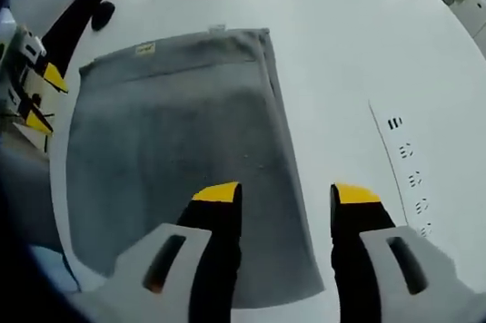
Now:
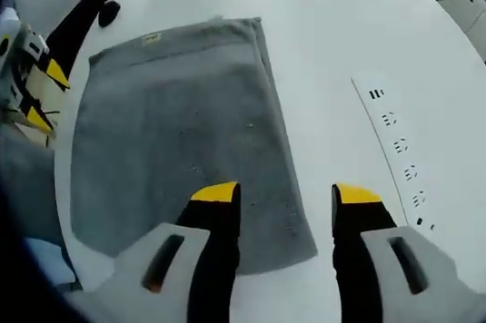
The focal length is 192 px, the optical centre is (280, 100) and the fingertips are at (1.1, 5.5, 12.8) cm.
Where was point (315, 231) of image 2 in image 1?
[322, 267]
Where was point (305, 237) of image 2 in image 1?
[312, 272]
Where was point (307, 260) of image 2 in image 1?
[313, 296]
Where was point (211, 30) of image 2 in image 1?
[211, 42]
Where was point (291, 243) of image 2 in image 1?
[298, 278]
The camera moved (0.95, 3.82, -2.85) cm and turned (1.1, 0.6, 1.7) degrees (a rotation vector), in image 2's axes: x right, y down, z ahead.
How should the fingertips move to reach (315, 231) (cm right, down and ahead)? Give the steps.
Match in image 1: (322, 267)
Lens distortion: too large to triangulate
Depth by eye ≈ 16.8 cm
Right of the camera ≈ 3.8 cm
Down from the camera ≈ 14.2 cm
Offset = (right, down, depth) - fingertips = (3.8, 14.2, 16.8) - (1.1, 5.5, 12.8) = (2.7, 8.7, 4.0) cm
Between the fingers? no
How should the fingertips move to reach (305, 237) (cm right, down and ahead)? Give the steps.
Match in image 1: (312, 272)
Lens distortion: too large to triangulate
Depth by eye ≈ 16.4 cm
Right of the camera ≈ 2.7 cm
Down from the camera ≈ 14.6 cm
Offset = (right, down, depth) - fingertips = (2.7, 14.6, 16.4) - (1.1, 5.5, 12.8) = (1.6, 9.1, 3.6) cm
Between the fingers? no
